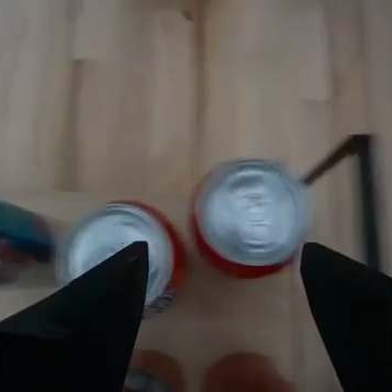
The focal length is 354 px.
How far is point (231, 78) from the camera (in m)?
0.373
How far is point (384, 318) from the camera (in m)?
0.067
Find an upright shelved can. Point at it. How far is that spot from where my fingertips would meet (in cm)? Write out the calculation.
Where the fingertips would meet: at (229, 261), depth ≈ 11.0 cm
Upright shelved can: at (251, 215), depth ≈ 17.2 cm
Forward = object depth - fingertip depth = 17.2 - 11.0 = 6.2 cm
Right of the fingertips ≈ 1.6 cm
Down from the fingertips ≈ -1.1 cm
Straight-line distance = √(forward² + right² + down²) = √(6.2² + 1.6² + (-1.1)²) = 6.5 cm
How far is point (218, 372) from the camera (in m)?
0.274
